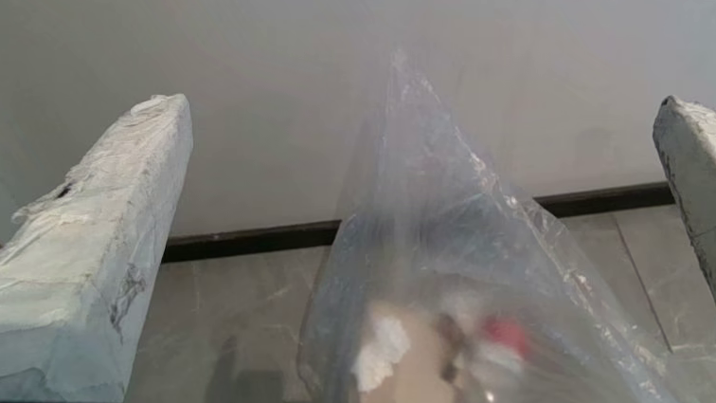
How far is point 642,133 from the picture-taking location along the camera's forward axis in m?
0.787

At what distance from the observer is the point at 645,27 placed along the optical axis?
642 mm

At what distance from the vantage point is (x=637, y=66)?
0.690m

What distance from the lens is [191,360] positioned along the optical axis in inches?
32.62

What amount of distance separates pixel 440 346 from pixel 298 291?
23.5 centimetres

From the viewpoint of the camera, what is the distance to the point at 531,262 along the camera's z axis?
0.553m

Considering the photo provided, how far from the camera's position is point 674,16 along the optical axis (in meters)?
0.633

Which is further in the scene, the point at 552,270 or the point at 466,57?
the point at 466,57

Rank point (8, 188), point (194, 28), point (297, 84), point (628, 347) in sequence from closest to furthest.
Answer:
point (628, 347) → point (194, 28) → point (297, 84) → point (8, 188)

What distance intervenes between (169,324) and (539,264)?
0.535 meters

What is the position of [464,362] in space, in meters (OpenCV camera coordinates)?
(0.126, 0.188, 0.733)

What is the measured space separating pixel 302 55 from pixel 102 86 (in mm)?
217

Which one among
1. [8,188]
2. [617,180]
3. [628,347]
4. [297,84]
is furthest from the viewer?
[617,180]

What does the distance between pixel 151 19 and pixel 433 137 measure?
0.298m

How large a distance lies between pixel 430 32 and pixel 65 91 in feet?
1.292

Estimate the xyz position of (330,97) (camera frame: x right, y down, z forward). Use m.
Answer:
(-0.032, -0.120, 0.692)

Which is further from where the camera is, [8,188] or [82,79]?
[8,188]

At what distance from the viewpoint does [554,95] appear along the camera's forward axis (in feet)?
2.355

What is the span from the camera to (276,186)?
2.687 feet

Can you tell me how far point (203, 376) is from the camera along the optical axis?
81.3cm

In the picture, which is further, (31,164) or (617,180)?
(617,180)

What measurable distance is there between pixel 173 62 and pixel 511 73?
0.371 meters

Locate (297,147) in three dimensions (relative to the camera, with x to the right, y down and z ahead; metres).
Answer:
(-0.074, -0.068, 0.757)
